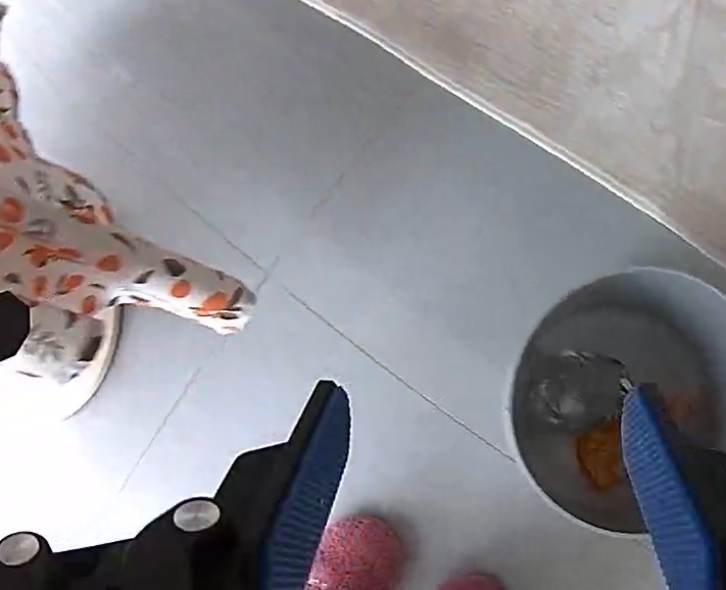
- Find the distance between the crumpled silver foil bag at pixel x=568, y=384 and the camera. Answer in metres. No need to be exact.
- 0.65 m
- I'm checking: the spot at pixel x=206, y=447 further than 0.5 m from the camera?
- yes
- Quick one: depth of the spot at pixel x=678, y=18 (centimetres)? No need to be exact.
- 78 cm
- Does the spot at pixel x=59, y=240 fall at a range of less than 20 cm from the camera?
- no
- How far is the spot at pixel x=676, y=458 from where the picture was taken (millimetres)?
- 92 mm
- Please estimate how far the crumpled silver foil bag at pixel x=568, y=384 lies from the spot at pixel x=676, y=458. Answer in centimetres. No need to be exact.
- 58 cm
